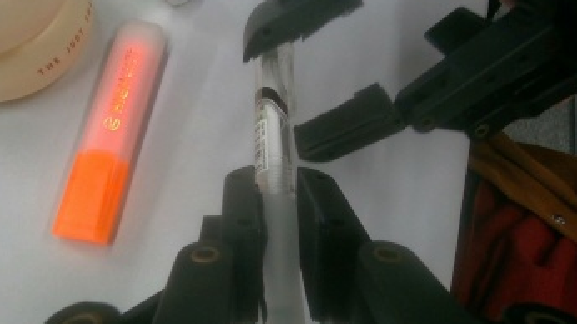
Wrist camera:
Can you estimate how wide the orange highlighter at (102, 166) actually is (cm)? Around 2.5 centimetres
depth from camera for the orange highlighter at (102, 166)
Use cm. Around 16.6 centimetres
